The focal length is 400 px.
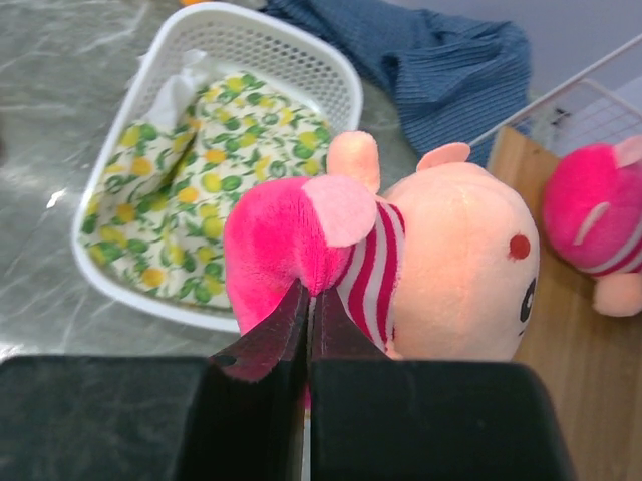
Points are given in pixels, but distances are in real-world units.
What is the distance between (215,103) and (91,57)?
172 millimetres

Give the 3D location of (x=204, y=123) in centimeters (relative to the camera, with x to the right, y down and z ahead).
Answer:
(-14.2, -13.1, 44.9)

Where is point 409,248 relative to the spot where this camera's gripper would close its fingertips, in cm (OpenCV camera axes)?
(3.8, -1.5, 0.9)

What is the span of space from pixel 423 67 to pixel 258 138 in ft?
0.825

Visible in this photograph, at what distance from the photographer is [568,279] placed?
30.4 centimetres

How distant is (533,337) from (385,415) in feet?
0.975

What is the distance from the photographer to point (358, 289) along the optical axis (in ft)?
0.472

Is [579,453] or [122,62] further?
[122,62]

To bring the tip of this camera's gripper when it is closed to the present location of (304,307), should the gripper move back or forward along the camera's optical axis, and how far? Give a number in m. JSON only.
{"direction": "back", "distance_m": 0.039}

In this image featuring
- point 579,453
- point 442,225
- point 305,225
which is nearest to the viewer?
point 305,225

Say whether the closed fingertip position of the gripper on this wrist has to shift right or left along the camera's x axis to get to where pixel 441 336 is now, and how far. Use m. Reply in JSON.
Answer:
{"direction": "right", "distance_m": 0.051}

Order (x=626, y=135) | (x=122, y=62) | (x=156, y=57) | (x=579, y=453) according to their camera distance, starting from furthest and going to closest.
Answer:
(x=626, y=135)
(x=122, y=62)
(x=156, y=57)
(x=579, y=453)

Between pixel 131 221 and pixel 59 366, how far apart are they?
0.418m

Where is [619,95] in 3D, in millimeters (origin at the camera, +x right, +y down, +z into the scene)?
(455, -223, 609)

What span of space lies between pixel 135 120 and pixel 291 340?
1.297 feet

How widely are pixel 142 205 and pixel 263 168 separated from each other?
13.6cm

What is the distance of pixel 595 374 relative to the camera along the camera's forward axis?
0.293 metres

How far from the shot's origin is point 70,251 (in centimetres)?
43.7

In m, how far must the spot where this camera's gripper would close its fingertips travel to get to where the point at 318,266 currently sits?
0.021

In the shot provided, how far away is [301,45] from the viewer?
18.80 inches

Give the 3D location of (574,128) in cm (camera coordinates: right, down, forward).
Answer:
(42.2, -18.8, 67.0)

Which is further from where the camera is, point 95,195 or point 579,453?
point 95,195

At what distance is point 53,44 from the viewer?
18.75 inches

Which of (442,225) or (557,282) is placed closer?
(442,225)

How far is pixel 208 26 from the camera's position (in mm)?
460

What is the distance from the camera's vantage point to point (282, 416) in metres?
0.058

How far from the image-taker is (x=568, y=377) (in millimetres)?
286
